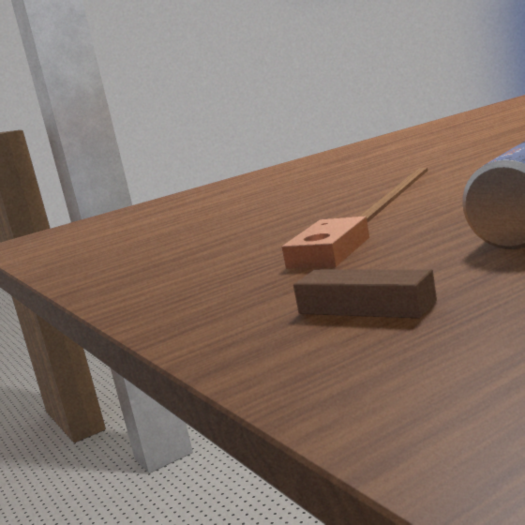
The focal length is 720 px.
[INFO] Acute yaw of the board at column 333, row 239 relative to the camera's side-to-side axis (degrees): 62 degrees
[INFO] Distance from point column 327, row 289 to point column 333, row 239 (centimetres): 11.9 cm
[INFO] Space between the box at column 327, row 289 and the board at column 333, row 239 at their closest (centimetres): 7.2 cm
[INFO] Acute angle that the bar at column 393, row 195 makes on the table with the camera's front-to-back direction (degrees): 29 degrees
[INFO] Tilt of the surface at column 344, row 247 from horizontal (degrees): 90 degrees
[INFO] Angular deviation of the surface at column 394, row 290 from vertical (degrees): 3 degrees
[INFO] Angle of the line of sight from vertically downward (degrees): 75 degrees
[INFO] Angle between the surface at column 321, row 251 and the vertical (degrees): 0 degrees
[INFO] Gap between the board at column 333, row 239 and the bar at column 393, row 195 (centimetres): 1.3 cm
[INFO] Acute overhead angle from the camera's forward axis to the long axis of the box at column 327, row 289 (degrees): 54 degrees
